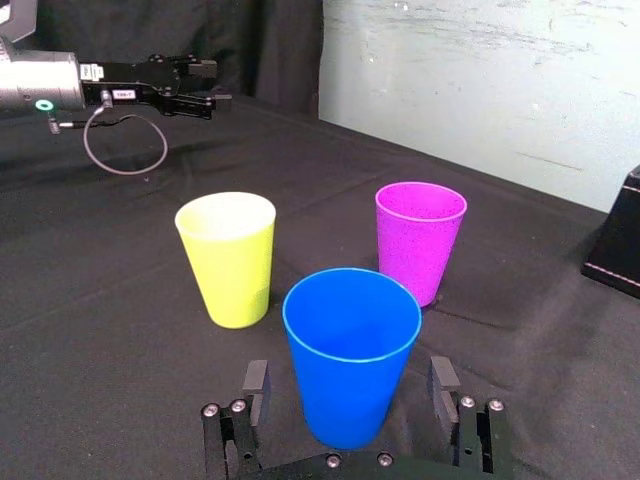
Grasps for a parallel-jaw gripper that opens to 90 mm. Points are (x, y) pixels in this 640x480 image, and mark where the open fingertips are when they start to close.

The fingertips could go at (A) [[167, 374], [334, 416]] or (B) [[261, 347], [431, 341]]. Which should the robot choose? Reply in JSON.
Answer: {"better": "B", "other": "finger_hits_object"}

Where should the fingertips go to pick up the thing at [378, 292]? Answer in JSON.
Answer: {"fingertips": [[263, 342], [435, 359]]}

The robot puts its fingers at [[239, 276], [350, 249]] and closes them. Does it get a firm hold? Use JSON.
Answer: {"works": false, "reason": "finger_hits_object"}

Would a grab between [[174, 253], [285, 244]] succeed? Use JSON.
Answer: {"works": true}

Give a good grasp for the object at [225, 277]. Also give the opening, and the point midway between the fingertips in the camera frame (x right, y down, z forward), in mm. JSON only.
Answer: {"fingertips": [[166, 259], [291, 243]], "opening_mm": 84, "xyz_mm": [-63, 4, 269]}

